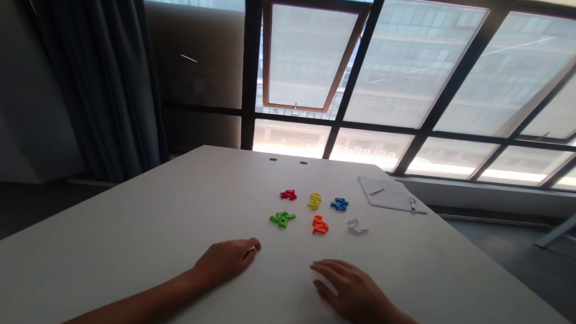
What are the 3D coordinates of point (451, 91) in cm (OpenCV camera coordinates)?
(133.8, -76.7, 149.2)

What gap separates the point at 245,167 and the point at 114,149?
151.9 centimetres

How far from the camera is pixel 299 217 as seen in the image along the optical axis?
579mm

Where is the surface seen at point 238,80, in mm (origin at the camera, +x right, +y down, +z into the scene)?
(-419, -917, 1500)

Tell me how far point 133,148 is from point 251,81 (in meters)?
1.362

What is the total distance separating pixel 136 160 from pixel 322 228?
6.475 feet

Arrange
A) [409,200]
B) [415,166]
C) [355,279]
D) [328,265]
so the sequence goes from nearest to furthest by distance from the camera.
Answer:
[355,279]
[328,265]
[409,200]
[415,166]

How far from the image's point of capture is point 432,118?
5.385 ft

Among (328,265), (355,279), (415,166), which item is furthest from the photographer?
(415,166)

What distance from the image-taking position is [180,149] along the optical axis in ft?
6.156

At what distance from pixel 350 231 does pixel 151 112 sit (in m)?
1.881

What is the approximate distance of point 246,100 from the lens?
156.8 cm

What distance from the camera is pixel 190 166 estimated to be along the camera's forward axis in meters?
0.835

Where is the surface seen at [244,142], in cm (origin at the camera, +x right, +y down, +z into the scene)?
(-43.7, -26.4, 176.1)

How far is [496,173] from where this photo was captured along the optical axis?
203.2 cm

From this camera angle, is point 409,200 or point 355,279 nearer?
point 355,279

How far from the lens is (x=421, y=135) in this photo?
174.1cm

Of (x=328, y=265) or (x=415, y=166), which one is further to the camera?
(x=415, y=166)

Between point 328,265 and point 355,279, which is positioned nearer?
point 355,279

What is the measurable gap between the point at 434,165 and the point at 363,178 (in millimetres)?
1647

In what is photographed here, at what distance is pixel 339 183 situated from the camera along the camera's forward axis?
2.832 feet

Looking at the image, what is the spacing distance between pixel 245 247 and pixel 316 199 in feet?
1.198

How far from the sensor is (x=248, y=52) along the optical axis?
1.362m
